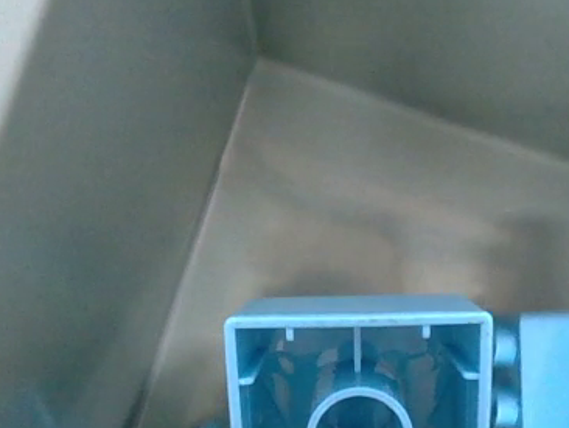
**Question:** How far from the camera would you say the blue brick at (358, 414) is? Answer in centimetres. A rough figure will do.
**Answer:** Looks like 8 centimetres.

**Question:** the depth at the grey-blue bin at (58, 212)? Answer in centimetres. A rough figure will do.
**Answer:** Maybe 9 centimetres.

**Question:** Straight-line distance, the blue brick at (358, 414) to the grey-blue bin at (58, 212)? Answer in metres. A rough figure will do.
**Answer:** About 0.05 metres, straight-line.

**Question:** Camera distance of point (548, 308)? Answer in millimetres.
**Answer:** Somewhere near 175 millimetres.

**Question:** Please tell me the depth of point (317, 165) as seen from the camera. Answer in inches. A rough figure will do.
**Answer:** It's 7 inches away.

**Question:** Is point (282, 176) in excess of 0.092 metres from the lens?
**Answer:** Yep.

